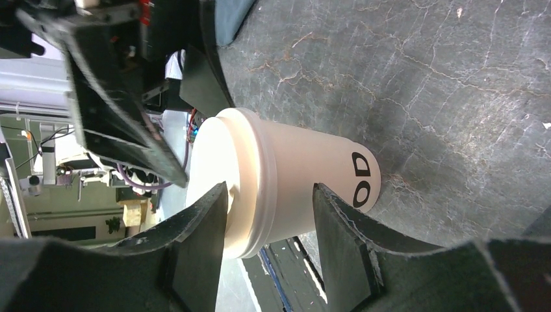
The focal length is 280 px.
The cup seen at (x=292, y=169) — depth?
=> 5.9 inches
does the gripper need to shift left to line up with the cup seen at (x=292, y=169)
Yes or no?
=> no
